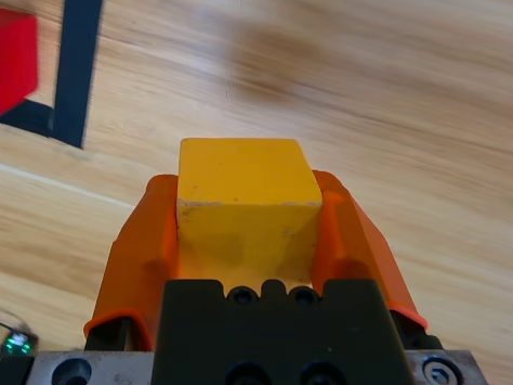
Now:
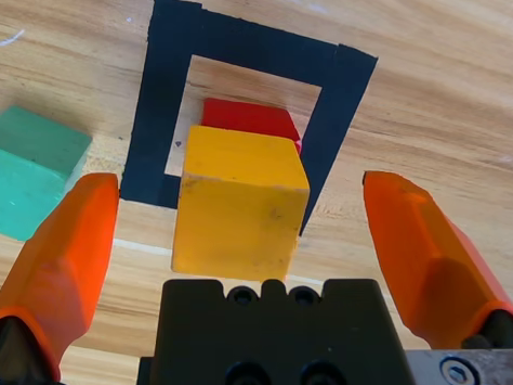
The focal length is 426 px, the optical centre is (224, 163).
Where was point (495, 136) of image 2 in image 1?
[247, 51]
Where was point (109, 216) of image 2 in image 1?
out of view
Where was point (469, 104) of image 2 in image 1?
[211, 15]
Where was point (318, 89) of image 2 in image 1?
out of view
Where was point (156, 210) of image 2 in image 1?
out of view
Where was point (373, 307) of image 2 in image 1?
on the gripper
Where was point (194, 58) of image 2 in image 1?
out of view
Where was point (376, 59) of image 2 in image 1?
out of view
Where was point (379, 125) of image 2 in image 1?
[127, 34]
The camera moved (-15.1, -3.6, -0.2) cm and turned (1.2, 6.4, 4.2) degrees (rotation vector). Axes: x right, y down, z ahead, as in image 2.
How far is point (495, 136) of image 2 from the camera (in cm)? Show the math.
Same point in image 1: (247, 51)
Lens distortion: small
With the camera's turn undone = (247, 51) rotated by (-1.2, -6.4, -4.2) degrees = (191, 61)
Shift in x = 191 - 495 = -304 px
Pixels from centre = 191 - 224 = -33 px
Depth = (focal length × move right - pixels from centre × move ahead) / shift = (426 × (-15.1) - (-33) × (-0.2)) / (-304) = (-6432.6 - 6.6) / (-304) = -6439.2 / (-304) = 21.2 cm
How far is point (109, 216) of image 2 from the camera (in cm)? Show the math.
Same point in image 1: out of view, so can't triangulate
Depth by eye ≈ 13.2 cm
